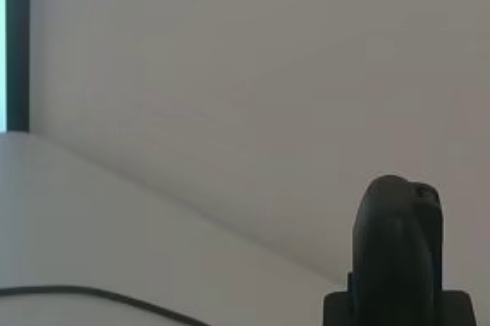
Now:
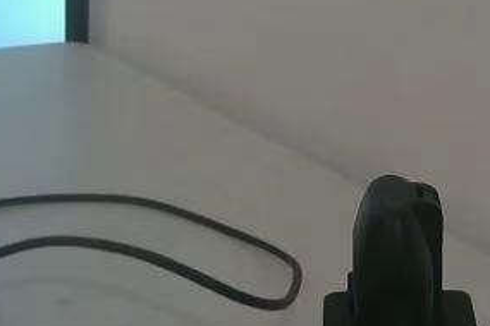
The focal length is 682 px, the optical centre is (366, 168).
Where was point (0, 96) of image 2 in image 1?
out of view
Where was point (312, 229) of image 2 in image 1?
[246, 309]
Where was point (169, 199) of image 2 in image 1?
[112, 288]
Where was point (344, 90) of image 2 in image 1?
[274, 177]
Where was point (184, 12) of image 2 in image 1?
[124, 106]
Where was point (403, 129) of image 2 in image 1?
[328, 212]
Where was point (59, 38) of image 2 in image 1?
[0, 128]
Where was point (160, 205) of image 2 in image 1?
[104, 294]
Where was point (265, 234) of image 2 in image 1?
[203, 317]
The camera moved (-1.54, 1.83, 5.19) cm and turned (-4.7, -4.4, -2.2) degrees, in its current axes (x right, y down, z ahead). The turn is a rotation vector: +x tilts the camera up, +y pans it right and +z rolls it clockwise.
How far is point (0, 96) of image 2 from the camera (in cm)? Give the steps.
In image 1: out of view, so can't triangulate
Estimated depth ≈ 55.0 cm
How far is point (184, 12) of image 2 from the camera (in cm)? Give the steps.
In image 1: (124, 106)
Lens distortion: small
With the camera's turn undone = (124, 106) rotated by (4.7, 4.4, 2.2) degrees = (183, 43)
Shift in y = 43 − 12 = 31 px
Pixels from centre = 43 − 168 = -125 px
Depth = (focal length × move down − pixels from centre × move ahead) / shift = (682 × 1.83 − (-125) × 5.19) / 31 = (1248.06 − (-648.75)) / 31 = 1896.81 / 31 = 61.2 cm
